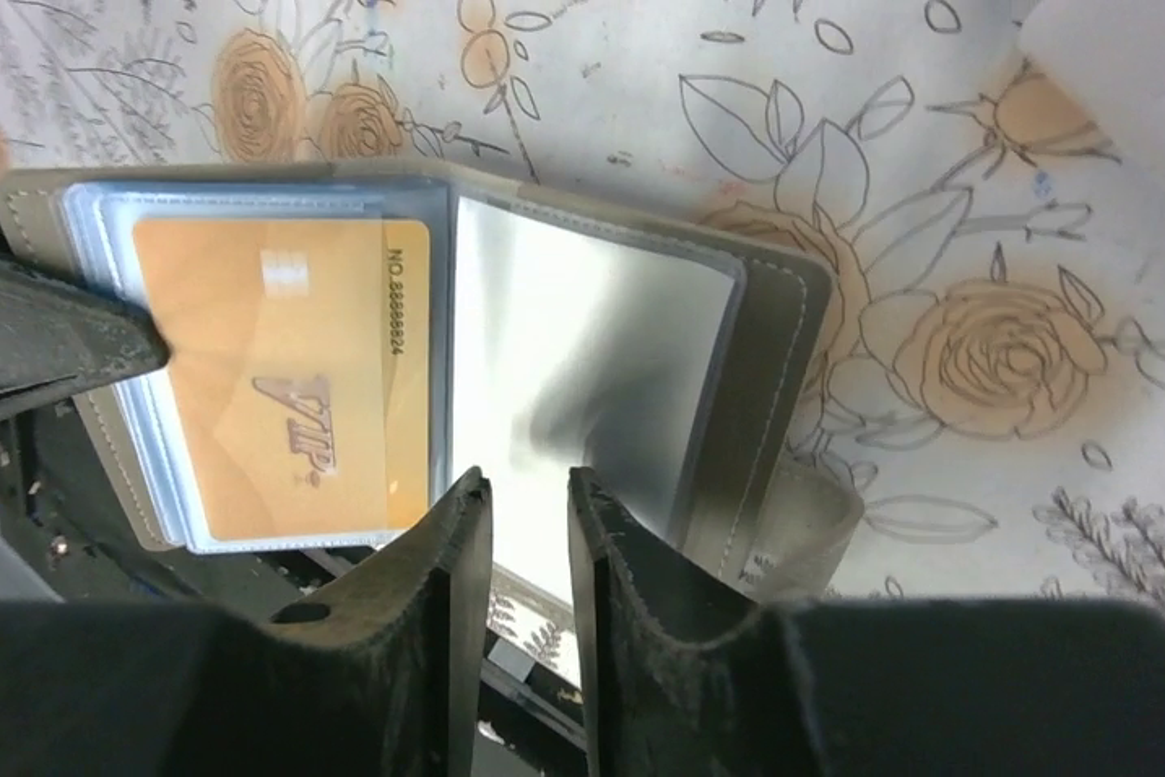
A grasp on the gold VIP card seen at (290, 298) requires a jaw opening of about 2 inches.
